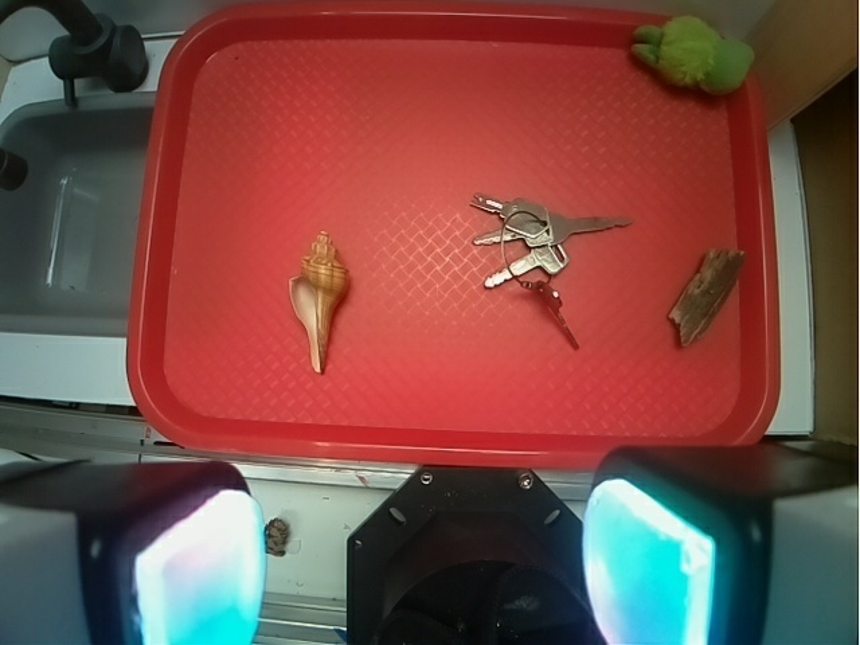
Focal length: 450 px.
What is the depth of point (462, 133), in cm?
29.7
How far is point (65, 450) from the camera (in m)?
0.30
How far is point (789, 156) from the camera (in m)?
0.28
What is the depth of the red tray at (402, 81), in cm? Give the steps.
Real size: about 41.5 cm
Opposite edges: (139, 221), (775, 245)
Apparent size = sqrt((775 - 139)^2 + (245 - 221)^2) = 636 px
Depth = focal length * real size / apparent size = 450 * 41.5 / 636 = 29.4 cm
